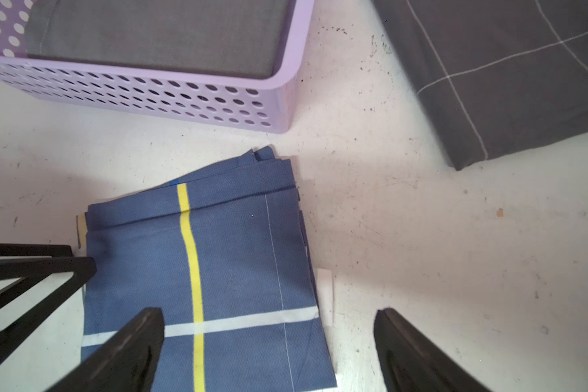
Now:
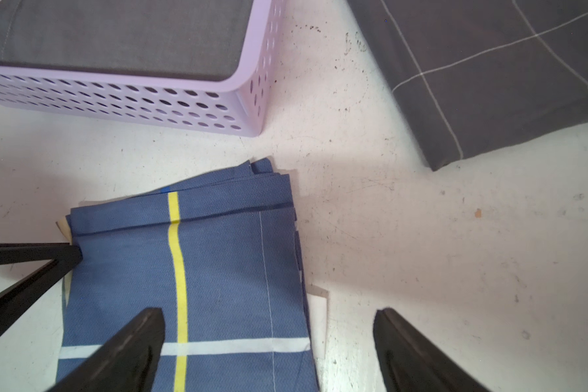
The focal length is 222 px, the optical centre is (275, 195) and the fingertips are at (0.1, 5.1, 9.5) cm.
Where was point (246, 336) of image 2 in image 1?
[258, 311]
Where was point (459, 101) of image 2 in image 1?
[484, 104]
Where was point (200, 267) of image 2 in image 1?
[211, 251]
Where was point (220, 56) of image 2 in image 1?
[253, 55]
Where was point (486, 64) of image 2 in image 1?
[512, 68]
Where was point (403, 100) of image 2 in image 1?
[429, 102]
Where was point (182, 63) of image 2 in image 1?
[215, 60]
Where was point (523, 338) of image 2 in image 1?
[541, 333]
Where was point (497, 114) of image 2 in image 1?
[522, 117]
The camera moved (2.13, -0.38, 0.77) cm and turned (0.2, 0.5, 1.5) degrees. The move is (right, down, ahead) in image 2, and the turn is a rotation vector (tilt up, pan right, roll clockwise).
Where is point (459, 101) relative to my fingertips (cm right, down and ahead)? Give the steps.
In image 1: (484, 104)
Lens distortion: small
With the camera's turn undone = (484, 104) rotated by (-0.2, -0.5, -1.5) degrees = (478, 100)
Parallax in x = 478 - 459 = 19 px
Pixels from centre = 478 - 275 = 203 px
Depth = (focal length * move right - pixels from centre * move ahead) / parallax = (222 * 2.13 - 203 * 0.77) / 19 = (472.86 - 156.31) / 19 = 316.55 / 19 = 16.7 cm
Right of the camera: about 13.9 cm
Down from the camera: about -6.6 cm
From the fingertips = (right, down, depth) - fingertips = (13.9, -6.6, 16.7) - (0.1, 5.1, 9.5) = (13.8, -11.7, 7.2) cm
Between the fingers? no
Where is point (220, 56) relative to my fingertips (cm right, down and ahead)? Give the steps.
In image 1: (253, 55)
Lens distortion: small
With the camera's turn undone = (253, 55) rotated by (-0.2, -0.5, -1.5) degrees = (247, 57)
Parallax in x = 247 - 220 = 27 px
Pixels from centre = 247 - 275 = -28 px
Depth = (focal length * move right - pixels from centre * move ahead) / parallax = (222 * 2.13 - (-28) * 0.77) / 27 = (472.86 - (-21.56)) / 27 = 494.42 / 27 = 18.3 cm
Right of the camera: about -4.5 cm
Down from the camera: about -10.8 cm
From the fingertips = (right, down, depth) - fingertips = (-4.5, -10.8, 18.3) - (0.1, 5.1, 9.5) = (-4.6, -15.9, 8.8) cm
Between the fingers? no
